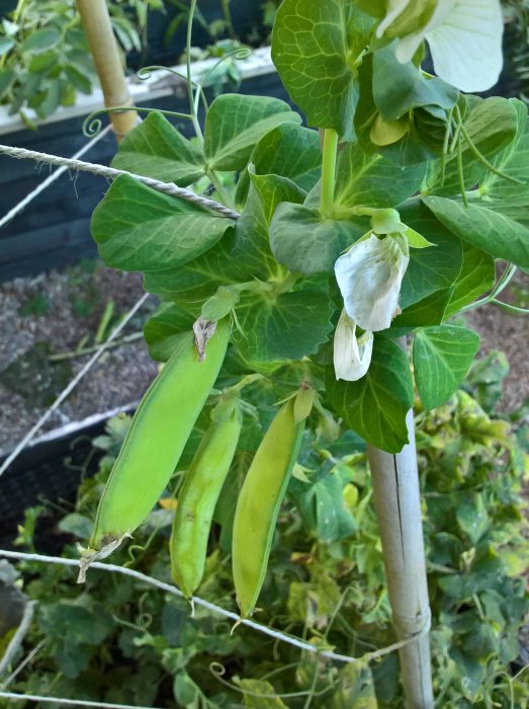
Q: Give me a length estimate for the green leaf located at column 151, row 228.
[A] 0.5 inches [B] 0.9 inches [C] 3.1 inches [D] 1.7 inches
A: D
Q: What is the maximum extent of the green pea pod located at column 156, row 442?
[A] 0.9 inches [B] 1.8 inches [C] 7.4 inches [D] 3.7 inches
A: D
Q: Work out how far the bamboo cane located at column 404, row 561 is from the camera's viewpoint.
[A] 34.9 inches [B] 18.6 inches
A: B
Q: Width of the white pea flower located at column 373, row 280 please.
A: 0.7 inches.
